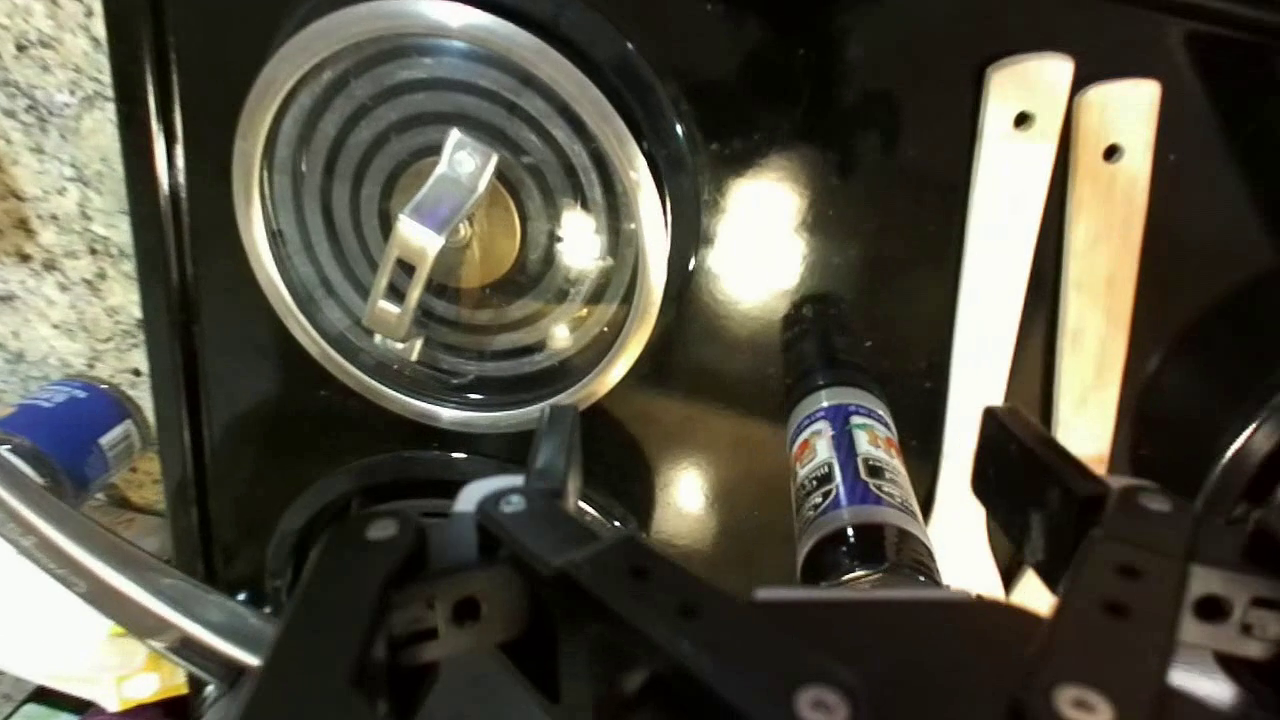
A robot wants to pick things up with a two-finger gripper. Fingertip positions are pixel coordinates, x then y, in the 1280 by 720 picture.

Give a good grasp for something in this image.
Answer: [[1037, 315], [1135, 307]]

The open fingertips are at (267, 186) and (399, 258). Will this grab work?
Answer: No

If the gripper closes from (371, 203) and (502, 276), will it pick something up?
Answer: Yes

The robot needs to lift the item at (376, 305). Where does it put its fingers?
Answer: [[394, 202], [490, 252]]

